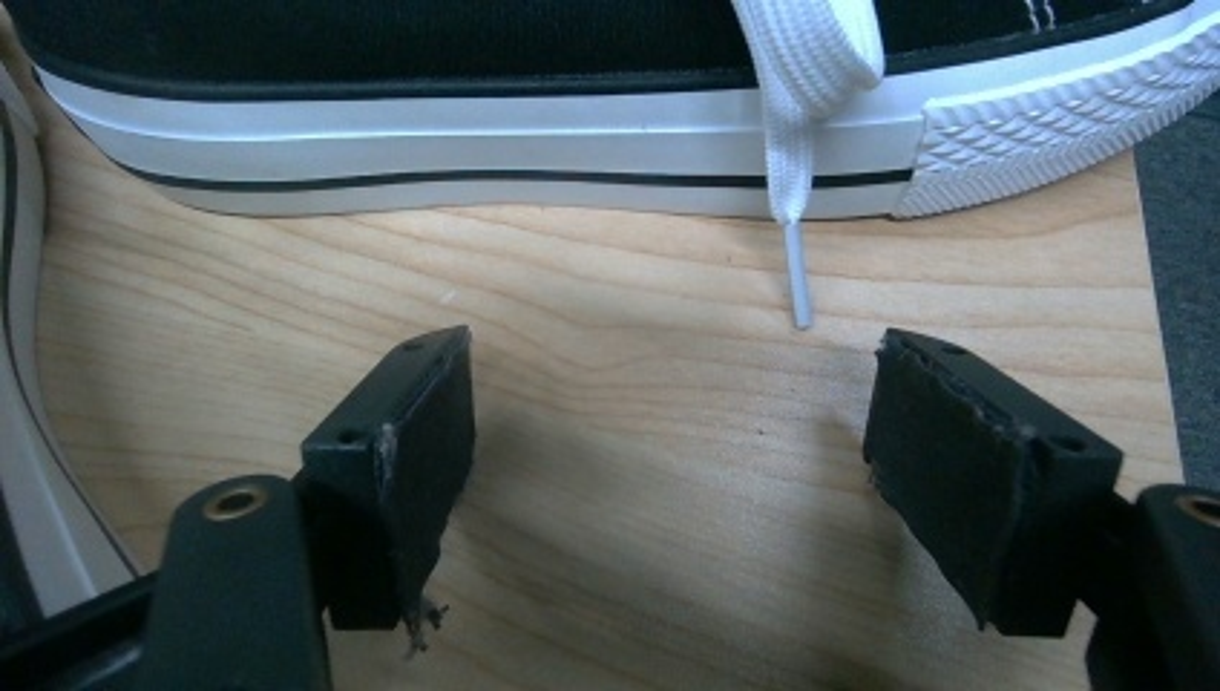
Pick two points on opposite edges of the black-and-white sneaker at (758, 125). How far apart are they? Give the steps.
True size: about 20.8 cm
Edges: (79, 125), (1163, 125)
Size in the image = 1163 - 79 = 1084 px
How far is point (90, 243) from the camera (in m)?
0.131
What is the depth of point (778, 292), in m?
0.123
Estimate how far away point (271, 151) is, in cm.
11.3
